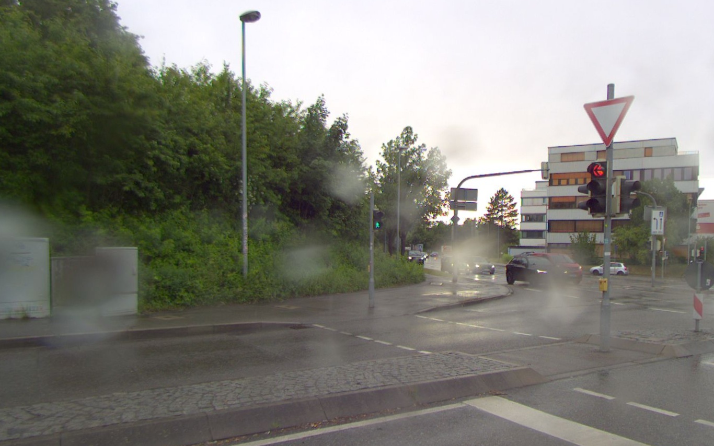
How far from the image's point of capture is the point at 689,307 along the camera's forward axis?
369 inches

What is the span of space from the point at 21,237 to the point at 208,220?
7.59m

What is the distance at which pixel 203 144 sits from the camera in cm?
1736

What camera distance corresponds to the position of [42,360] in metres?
11.1

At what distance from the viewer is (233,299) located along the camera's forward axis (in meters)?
14.8

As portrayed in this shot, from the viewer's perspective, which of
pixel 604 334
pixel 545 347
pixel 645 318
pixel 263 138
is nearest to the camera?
pixel 545 347

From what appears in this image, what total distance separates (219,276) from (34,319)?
468 cm

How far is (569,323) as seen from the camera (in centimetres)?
1142

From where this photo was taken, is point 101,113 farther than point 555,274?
No

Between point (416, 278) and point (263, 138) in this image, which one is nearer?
point (263, 138)

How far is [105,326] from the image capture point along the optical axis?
9.60 metres

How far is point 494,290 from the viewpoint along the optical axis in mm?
19659

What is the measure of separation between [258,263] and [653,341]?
1131cm

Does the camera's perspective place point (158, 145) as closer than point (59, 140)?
No

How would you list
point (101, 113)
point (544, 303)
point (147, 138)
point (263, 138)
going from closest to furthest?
point (101, 113), point (147, 138), point (544, 303), point (263, 138)

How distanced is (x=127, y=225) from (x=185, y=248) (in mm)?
1640

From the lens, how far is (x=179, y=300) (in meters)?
13.4

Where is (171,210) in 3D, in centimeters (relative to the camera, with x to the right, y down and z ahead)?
(-573, -36, 1692)

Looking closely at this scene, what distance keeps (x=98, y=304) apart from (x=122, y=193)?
6127mm

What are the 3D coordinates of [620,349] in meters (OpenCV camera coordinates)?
(4.24, 1.95, 7.76)

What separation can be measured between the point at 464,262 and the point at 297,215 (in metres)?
21.4

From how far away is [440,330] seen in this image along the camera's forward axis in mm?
10432

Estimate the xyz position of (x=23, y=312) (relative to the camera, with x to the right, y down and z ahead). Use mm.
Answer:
(-6601, 1743, 11006)
